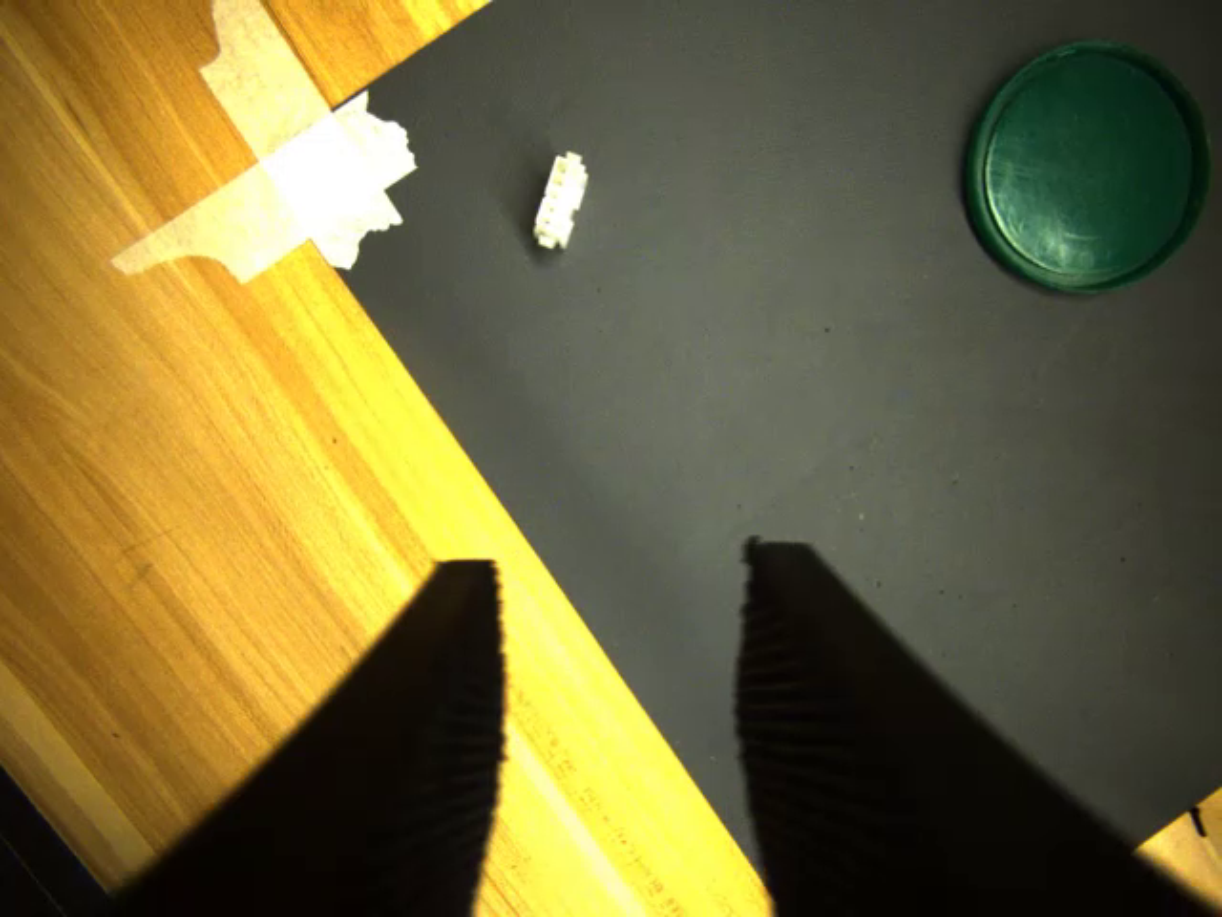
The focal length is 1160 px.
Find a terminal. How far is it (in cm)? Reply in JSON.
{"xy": [560, 199], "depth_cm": 35.6}
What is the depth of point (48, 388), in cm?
36.6
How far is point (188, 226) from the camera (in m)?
0.366
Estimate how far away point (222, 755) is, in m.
0.380
